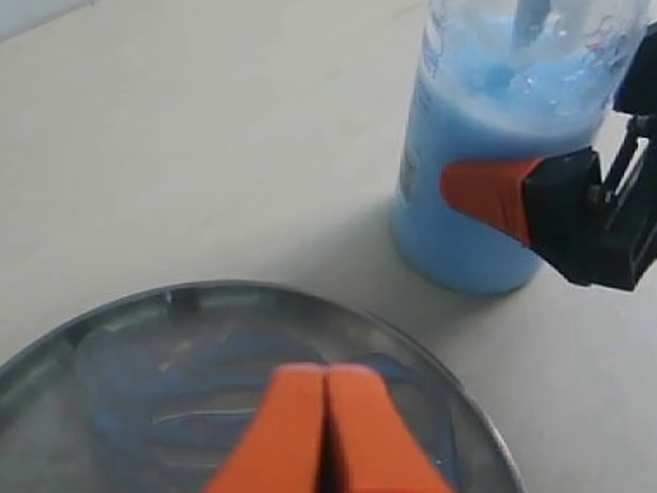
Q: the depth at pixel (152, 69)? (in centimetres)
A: 53.6 centimetres, roughly.
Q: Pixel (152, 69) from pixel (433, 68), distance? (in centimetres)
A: Looks like 25.3 centimetres.
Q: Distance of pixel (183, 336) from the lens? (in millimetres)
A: Looks like 417 millimetres.
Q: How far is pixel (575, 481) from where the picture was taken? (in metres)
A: It's about 0.383 metres away.
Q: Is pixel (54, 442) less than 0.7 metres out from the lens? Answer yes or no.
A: Yes
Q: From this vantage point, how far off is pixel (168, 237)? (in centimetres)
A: 45.7 centimetres, roughly.
